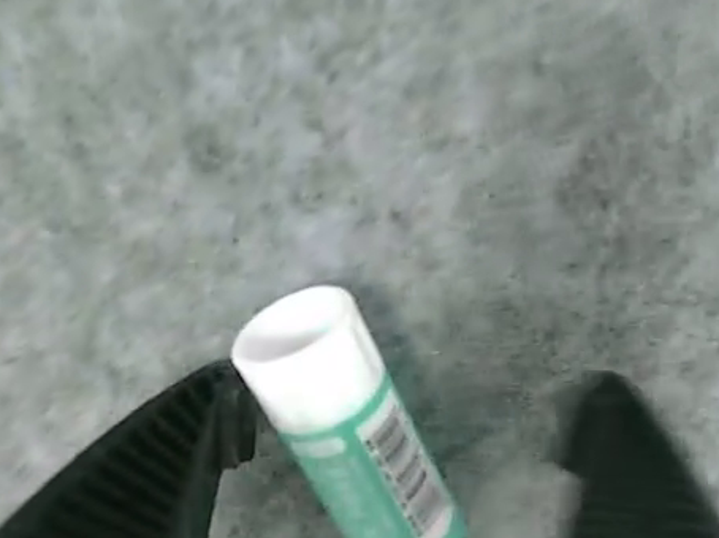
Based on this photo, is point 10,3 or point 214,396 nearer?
point 10,3

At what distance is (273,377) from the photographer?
10.5 centimetres

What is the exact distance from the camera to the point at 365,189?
0.357 ft

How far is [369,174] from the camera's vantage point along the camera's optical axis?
108 mm

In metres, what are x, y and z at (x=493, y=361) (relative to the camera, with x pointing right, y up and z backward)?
(0.023, -0.016, -0.125)

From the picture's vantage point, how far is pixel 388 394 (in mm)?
112

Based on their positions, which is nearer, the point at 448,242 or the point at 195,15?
the point at 195,15

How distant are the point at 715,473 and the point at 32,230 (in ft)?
0.44

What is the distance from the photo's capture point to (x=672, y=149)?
11.9 centimetres

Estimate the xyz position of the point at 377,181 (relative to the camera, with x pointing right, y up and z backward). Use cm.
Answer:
(0.3, 1.3, -10.9)

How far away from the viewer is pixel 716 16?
113 millimetres

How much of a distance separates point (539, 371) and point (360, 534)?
4.2 centimetres

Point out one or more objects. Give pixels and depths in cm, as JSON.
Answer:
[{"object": "green label", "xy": [374, 470], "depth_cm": 11.0}]

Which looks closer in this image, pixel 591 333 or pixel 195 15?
pixel 195 15

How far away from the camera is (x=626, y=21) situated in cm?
10.9

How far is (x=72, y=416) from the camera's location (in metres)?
0.11

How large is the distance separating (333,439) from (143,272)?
0.125 ft
